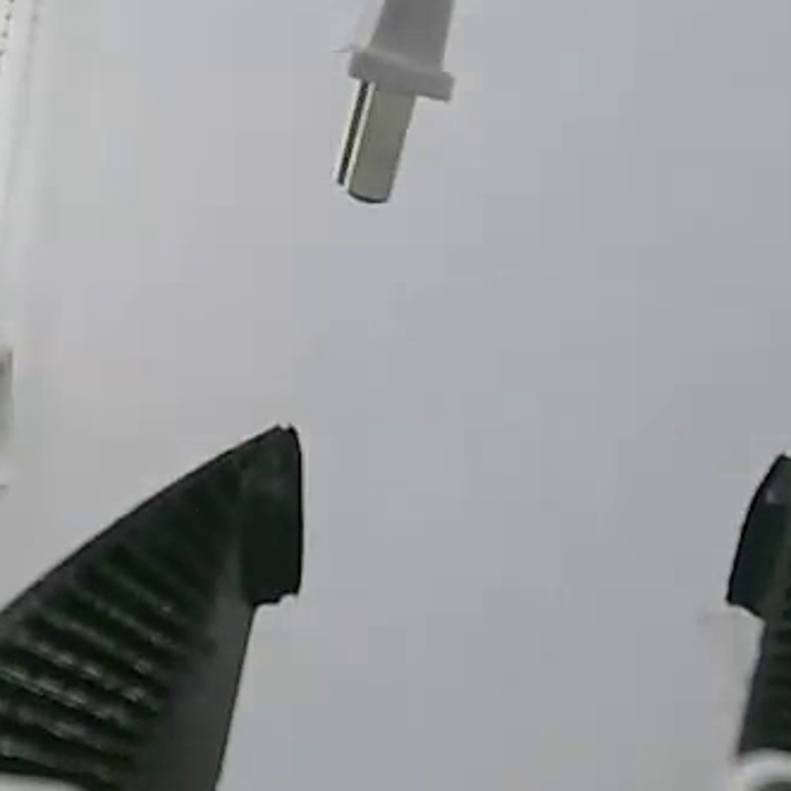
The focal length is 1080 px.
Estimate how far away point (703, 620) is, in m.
0.47
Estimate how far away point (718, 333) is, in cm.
48.0
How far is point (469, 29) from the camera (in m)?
0.56
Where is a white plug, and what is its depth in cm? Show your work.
Location: (397, 65)
Edges: (349, 61), (445, 72)
Apparent size = sqrt((445 - 349)^2 + (72 - 61)^2) = 97 px
Physical size ≈ 1.2 cm
Depth = focal length * physical size / apparent size = 1080 * 1.2 / 97 = 13.4 cm
